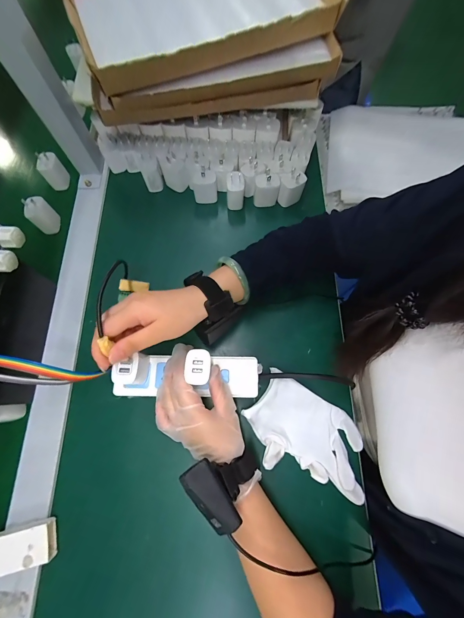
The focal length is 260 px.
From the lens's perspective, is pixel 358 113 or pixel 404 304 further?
pixel 358 113

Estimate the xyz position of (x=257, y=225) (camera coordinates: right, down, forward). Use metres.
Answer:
(0.046, -0.151, 0.470)

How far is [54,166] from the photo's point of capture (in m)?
0.460

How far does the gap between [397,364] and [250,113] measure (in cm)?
45.2

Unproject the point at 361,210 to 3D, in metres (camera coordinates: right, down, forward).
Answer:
(0.160, -0.122, 0.320)

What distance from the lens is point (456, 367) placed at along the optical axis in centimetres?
20.9

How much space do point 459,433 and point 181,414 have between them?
0.258 m

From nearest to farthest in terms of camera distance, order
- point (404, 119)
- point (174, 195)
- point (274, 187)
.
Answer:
point (274, 187) < point (174, 195) < point (404, 119)

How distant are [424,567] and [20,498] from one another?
0.447 m

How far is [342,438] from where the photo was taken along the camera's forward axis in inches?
13.88

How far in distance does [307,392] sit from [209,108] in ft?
1.477

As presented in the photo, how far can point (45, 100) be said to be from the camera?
0.357 m

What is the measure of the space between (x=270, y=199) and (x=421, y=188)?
0.779 feet

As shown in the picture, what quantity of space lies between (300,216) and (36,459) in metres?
0.543

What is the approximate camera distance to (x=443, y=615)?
0.624 feet

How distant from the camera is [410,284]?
25.8 centimetres

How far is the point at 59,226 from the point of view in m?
0.463

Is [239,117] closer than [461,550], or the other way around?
[461,550]

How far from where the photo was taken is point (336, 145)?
0.667 m

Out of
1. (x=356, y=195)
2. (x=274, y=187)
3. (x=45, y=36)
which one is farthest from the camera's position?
(x=45, y=36)

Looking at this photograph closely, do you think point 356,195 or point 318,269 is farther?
point 356,195

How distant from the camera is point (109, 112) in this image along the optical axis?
0.381 m

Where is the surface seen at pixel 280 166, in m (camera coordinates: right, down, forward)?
(0.080, -0.236, 0.428)
